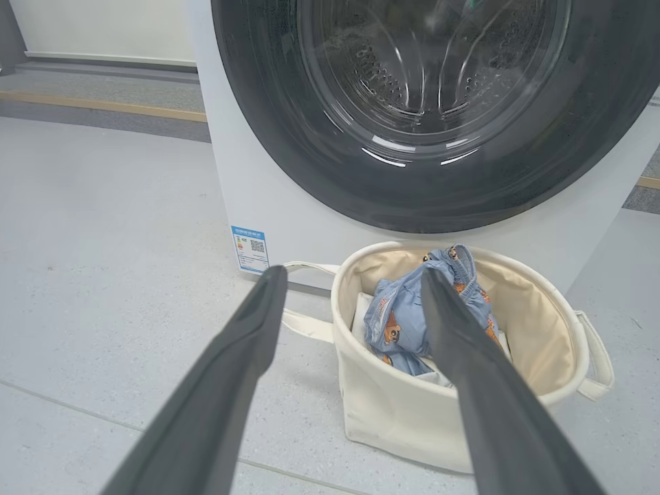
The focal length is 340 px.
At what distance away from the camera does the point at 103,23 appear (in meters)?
1.42

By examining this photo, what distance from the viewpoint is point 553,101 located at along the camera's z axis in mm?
345

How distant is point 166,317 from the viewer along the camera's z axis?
2.298 ft

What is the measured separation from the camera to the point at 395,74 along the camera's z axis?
0.42 meters

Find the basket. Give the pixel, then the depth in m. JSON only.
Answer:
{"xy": [401, 419], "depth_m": 0.413}

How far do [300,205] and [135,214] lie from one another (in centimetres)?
62.1

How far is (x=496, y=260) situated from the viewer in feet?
1.62

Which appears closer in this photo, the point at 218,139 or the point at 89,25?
the point at 218,139

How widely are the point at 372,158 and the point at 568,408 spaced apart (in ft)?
1.69

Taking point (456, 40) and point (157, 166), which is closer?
point (456, 40)

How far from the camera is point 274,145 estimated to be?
46.8 centimetres

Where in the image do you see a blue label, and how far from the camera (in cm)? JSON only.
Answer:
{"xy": [249, 248], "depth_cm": 69.6}

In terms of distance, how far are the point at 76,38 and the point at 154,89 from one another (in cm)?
48.6

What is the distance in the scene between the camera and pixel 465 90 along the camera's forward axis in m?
0.40

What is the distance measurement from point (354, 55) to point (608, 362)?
533 mm

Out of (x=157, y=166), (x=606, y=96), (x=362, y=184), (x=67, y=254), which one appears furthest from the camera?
(x=157, y=166)

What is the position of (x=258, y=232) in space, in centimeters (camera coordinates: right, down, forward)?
(-13.4, -2.7, 65.7)

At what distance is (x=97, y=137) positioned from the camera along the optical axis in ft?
4.52

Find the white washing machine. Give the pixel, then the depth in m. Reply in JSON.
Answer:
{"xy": [270, 199], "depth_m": 0.593}

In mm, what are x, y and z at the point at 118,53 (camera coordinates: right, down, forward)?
(-904, -833, 1494)
